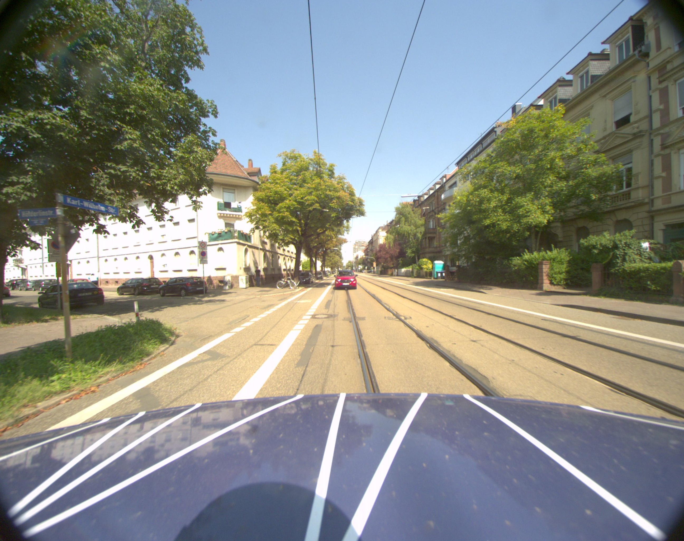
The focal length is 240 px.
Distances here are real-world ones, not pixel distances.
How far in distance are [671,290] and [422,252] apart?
3805 centimetres

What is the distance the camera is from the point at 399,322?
7968mm

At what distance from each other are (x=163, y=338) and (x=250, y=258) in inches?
696

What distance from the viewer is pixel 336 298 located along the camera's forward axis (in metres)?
14.4

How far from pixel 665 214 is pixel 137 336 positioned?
23085 mm

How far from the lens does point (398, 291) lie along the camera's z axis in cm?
1856

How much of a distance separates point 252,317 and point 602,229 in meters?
22.3

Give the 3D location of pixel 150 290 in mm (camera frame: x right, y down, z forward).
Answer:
(-15759, 1389, 19634)

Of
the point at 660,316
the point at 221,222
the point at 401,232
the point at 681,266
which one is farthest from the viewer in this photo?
the point at 401,232

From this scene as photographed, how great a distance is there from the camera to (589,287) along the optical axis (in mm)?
13397

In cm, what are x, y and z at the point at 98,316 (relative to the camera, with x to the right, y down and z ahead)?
(-1102, 195, 1081)

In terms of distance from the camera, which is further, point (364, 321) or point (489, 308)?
point (489, 308)

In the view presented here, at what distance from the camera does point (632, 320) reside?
7289 mm

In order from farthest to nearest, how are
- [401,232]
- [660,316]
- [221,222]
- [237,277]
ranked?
[401,232] > [221,222] > [237,277] > [660,316]

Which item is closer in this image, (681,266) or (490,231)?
(681,266)

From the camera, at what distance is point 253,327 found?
7.61 metres

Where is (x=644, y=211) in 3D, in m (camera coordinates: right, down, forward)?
(17.17, -3.51, 13.69)

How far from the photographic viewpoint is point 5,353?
5535 millimetres

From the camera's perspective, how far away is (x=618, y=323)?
752 centimetres

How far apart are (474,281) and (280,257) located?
2419 centimetres

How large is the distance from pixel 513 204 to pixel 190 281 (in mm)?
21777

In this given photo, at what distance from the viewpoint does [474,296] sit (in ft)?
49.6

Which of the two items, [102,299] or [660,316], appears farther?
[102,299]
